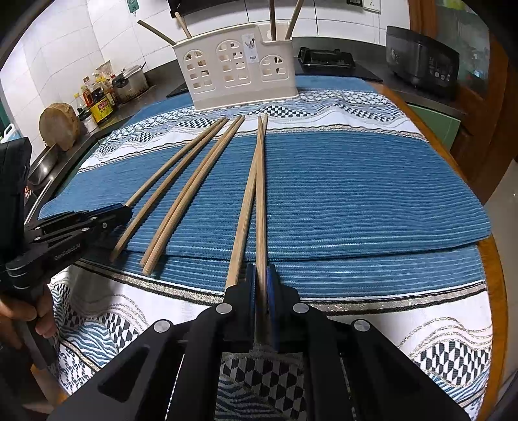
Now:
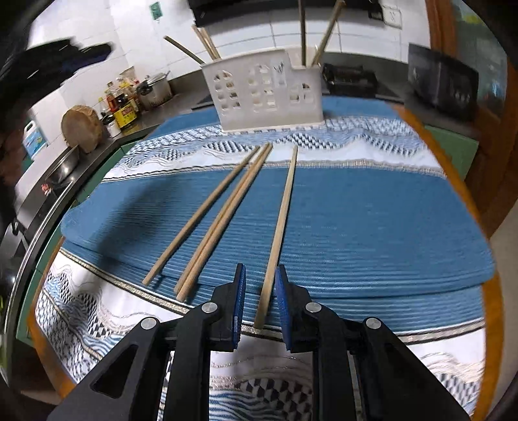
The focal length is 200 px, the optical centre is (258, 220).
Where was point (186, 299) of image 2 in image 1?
[154, 273]
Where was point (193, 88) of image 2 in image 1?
[169, 78]
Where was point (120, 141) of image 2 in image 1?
[97, 135]
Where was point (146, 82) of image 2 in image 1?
[122, 74]
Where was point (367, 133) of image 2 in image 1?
[342, 103]
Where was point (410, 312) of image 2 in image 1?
[405, 272]
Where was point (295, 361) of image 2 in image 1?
hidden
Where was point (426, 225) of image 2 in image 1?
[411, 183]
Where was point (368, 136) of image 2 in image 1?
[344, 105]
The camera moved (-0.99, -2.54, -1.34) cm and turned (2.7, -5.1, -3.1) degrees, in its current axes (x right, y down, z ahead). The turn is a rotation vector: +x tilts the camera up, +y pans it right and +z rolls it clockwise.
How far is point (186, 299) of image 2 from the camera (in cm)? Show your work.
In image 1: (154, 273)
Lens distortion: too large to triangulate
Estimated depth ≈ 16.2 cm
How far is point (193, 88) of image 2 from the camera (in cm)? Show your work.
In image 1: (169, 78)
Lens distortion: too large to triangulate
Estimated depth ≈ 95.7 cm
